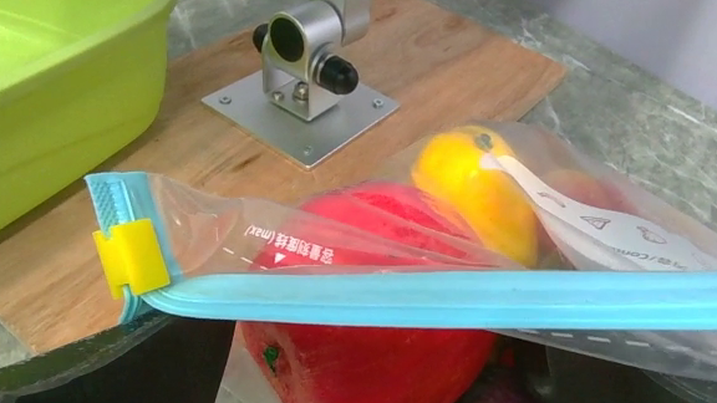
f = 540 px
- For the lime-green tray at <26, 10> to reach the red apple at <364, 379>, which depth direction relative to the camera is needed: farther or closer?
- Closer
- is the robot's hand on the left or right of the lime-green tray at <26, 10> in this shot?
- Right
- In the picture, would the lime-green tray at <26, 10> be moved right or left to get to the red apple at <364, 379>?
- Right
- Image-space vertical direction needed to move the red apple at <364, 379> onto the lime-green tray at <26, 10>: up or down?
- Up
